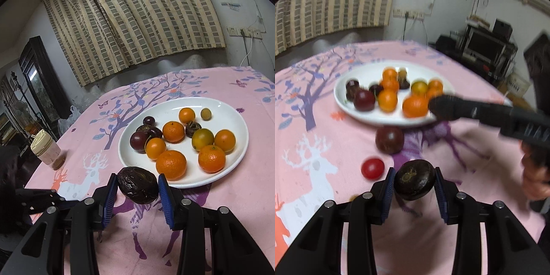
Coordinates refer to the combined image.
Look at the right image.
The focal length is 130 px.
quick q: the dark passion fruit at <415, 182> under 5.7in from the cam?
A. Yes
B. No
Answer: A
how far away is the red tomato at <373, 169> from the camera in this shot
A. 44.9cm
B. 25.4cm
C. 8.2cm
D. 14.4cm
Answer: D
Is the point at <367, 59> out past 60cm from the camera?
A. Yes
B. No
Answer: B
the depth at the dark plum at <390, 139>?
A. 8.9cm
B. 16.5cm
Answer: B
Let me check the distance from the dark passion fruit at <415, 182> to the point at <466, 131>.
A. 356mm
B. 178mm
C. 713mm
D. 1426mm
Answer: B
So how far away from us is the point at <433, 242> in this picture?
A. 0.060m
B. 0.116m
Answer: B
